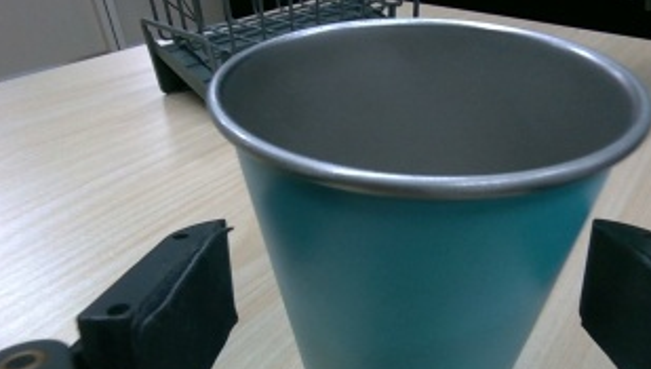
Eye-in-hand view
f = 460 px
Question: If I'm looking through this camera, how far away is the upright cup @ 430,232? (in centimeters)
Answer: 7.0 centimeters

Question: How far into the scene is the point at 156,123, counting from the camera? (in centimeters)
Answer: 34.7 centimeters

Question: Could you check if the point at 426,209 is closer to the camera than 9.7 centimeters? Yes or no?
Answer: yes

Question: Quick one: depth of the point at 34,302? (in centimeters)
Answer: 19.9 centimeters

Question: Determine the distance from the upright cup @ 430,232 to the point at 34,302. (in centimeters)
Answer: 19.3 centimeters

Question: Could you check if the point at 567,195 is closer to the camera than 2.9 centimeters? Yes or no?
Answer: no

